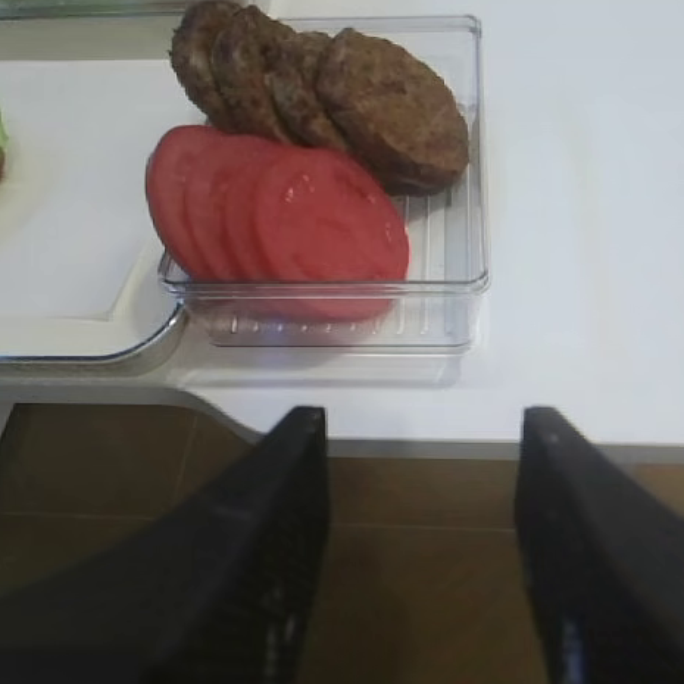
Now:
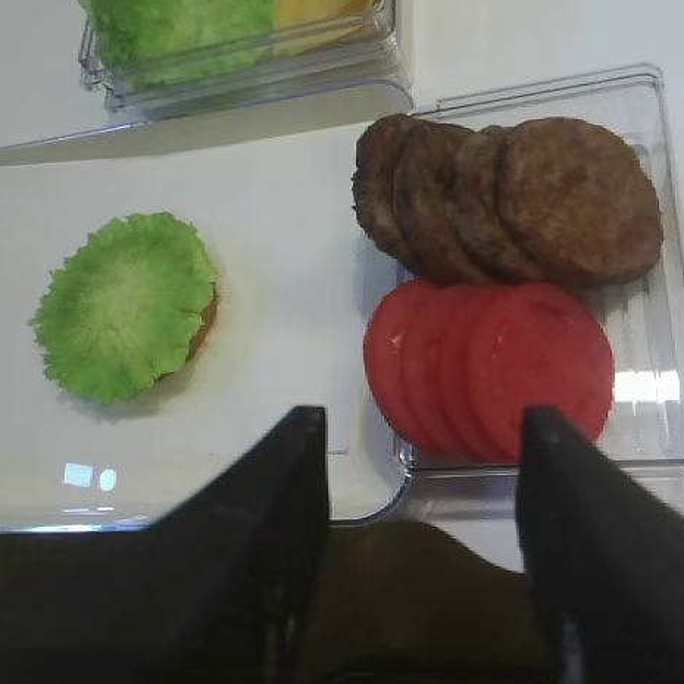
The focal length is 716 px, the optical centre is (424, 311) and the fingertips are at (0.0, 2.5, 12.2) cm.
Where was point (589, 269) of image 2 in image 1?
[395, 148]
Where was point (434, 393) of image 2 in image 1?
[217, 218]
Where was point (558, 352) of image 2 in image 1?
[355, 222]
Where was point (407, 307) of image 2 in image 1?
[200, 140]
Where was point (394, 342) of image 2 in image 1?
[182, 166]
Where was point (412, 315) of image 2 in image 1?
[205, 146]
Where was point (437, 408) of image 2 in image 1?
[217, 232]
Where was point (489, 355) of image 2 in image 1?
[281, 193]
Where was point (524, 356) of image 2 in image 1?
[319, 211]
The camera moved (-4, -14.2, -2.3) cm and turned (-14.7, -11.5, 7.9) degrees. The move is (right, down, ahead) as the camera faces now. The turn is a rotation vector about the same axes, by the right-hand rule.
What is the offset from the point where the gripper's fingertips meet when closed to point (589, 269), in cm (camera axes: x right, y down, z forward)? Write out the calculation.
Match in image 1: (395, 148)
Lens distortion: small
Without the rotation = (395, 148) rotated by (14.7, 11.5, -7.9) degrees = (506, -69)
Parallax in y = -69 - 269 = -338 px
Pixels from centre = -69 - 311 = -380 px
Depth = (focal length * move down - pixels from centre * move ahead) / parallax = (716 * (-14.2) - (-380) * (-2.3)) / (-338) = (-10167.2 - 874) / (-338) = -11041.2 / (-338) = 32.7 cm
Right of the camera = (x - centre x) * depth / focal length = (589 - 424) * 32.7 / 716 = 7.5 cm
Down from the camera = (y - centre y) * depth / focal length = (269 - 311) * 32.7 / 716 = -1.9 cm
From the fingertips = (right, down, depth) - fingertips = (7.5, -1.9, 32.7) - (0.0, 2.5, 12.2) = (7.5, -4.4, 20.5) cm
Would the fingertips close on that exact spot? no
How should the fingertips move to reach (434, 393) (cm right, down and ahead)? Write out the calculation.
Match in image 1: (217, 218)
Lens distortion: small
Without the rotation = (217, 218) rotated by (14.7, 11.5, -7.9) degrees = (334, 49)
Parallax in y = 49 - 393 = -344 px
Pixels from centre = 49 - 311 = -262 px
Depth = (focal length * move down - pixels from centre * move ahead) / parallax = (716 * (-14.2) - (-262) * (-2.3)) / (-344) = (-10167.2 - 602.6) / (-344) = -10769.8 / (-344) = 31.3 cm
Right of the camera = (x - centre x) * depth / focal length = (434 - 424) * 31.3 / 716 = 0.4 cm
Down from the camera = (y - centre y) * depth / focal length = (393 - 311) * 31.3 / 716 = 3.6 cm
From the fingertips = (right, down, depth) - fingertips = (0.4, 3.6, 31.3) - (0.0, 2.5, 12.2) = (0.4, 1.1, 19.1) cm
Would the fingertips close on that exact spot? no
